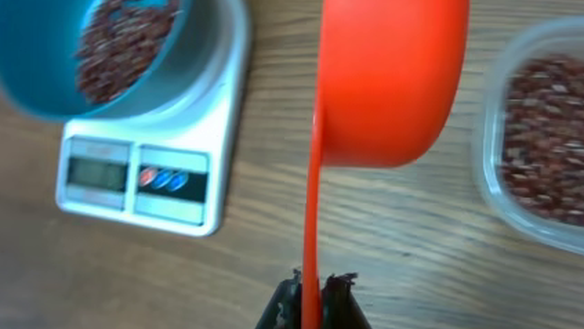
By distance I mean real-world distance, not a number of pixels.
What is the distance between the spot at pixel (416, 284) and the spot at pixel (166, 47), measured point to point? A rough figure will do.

22 cm

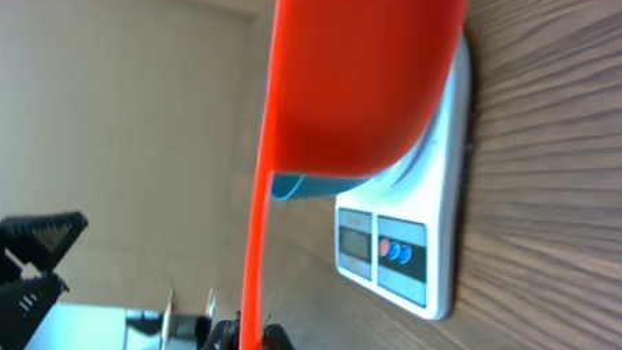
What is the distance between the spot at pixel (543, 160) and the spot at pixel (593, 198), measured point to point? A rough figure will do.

3 cm

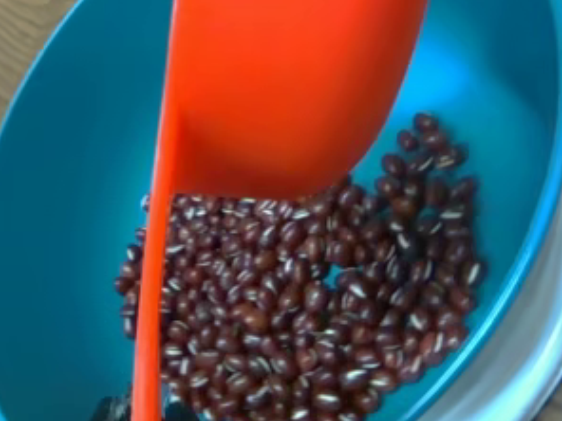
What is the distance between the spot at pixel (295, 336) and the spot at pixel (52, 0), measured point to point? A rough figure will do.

36 cm

